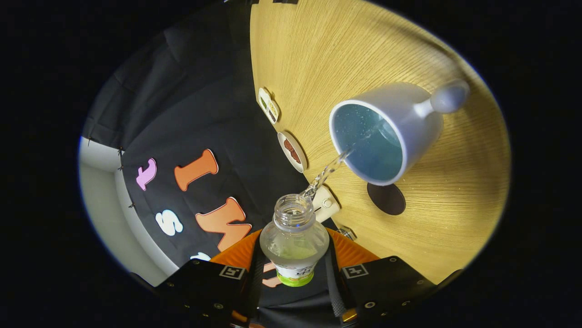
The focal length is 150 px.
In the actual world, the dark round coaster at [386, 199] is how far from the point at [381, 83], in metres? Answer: 0.284 m.
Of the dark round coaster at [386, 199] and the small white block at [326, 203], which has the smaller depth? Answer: The dark round coaster.
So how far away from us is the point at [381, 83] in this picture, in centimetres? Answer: 15.7 cm.
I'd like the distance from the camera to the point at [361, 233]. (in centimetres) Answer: 55.8 cm.
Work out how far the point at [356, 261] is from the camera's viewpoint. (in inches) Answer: 3.1 in.
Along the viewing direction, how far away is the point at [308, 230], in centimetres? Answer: 10.6 cm.
